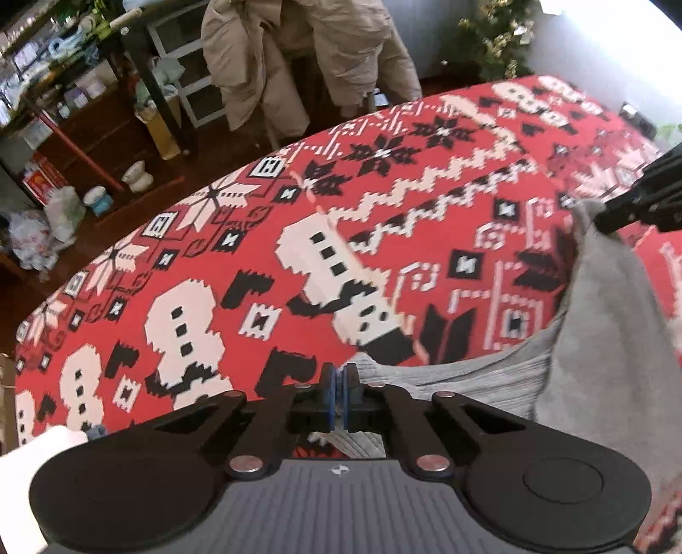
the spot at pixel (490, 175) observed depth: 26.3 centimeters
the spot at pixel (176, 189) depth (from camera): 112.3 centimeters
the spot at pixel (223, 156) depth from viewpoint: 117.1 centimeters
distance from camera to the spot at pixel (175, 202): 108.3 centimeters
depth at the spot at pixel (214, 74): 62.8 centimeters
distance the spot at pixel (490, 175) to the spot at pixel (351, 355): 21.5 centimeters
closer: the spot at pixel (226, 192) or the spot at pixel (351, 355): the spot at pixel (351, 355)
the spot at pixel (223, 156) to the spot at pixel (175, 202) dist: 28.4 centimeters
